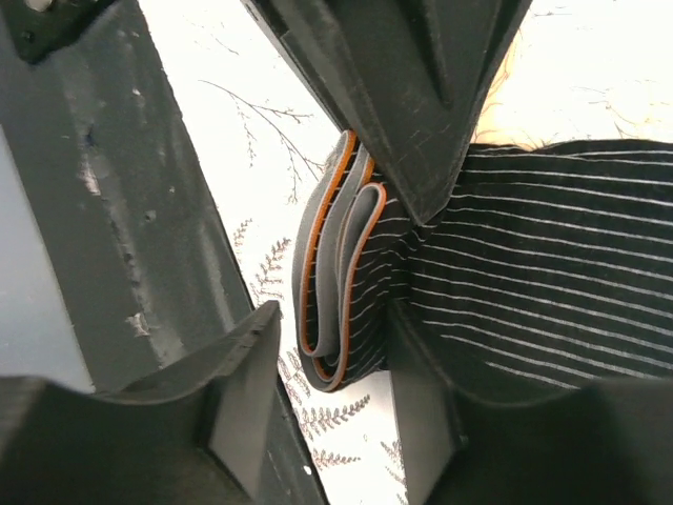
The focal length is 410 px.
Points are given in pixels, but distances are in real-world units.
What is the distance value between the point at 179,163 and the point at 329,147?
0.076 m

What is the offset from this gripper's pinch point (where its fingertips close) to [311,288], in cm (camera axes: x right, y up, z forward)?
(-0.6, 1.0, -2.4)

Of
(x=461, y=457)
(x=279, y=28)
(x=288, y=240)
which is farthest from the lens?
(x=288, y=240)

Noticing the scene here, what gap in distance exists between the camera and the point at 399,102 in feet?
0.313

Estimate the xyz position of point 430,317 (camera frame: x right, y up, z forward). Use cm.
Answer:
(3.3, -2.1, 14.4)

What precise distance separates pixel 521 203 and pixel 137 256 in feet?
0.579

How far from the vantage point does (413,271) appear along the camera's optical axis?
145mm

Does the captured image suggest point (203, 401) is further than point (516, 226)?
No

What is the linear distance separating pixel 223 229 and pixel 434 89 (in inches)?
4.56

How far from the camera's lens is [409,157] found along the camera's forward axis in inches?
4.23

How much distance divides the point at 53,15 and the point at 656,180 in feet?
0.875

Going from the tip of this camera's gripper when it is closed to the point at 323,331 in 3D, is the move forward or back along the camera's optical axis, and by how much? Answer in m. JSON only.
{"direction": "back", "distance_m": 0.023}

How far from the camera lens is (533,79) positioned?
130 millimetres

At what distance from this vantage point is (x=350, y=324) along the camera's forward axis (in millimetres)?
122

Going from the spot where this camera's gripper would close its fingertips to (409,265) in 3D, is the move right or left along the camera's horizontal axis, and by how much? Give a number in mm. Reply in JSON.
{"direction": "right", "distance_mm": 27}

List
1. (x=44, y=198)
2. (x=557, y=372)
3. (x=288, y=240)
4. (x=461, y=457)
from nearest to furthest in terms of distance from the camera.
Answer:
(x=461, y=457) < (x=557, y=372) < (x=288, y=240) < (x=44, y=198)

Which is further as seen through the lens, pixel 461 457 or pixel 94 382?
pixel 94 382

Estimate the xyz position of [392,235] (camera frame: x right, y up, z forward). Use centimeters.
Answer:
(1.7, 0.7, 12.4)

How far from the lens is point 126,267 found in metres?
0.210

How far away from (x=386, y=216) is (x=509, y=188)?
4.7cm

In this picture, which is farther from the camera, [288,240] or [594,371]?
[288,240]

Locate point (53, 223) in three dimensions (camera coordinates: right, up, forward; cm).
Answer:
(-15.8, 1.9, 22.8)

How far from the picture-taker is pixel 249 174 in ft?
0.572

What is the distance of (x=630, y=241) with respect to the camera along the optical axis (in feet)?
0.391

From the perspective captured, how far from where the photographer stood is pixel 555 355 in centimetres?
12.8

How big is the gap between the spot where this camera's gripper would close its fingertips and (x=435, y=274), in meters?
0.038

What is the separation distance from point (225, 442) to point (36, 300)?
226 mm
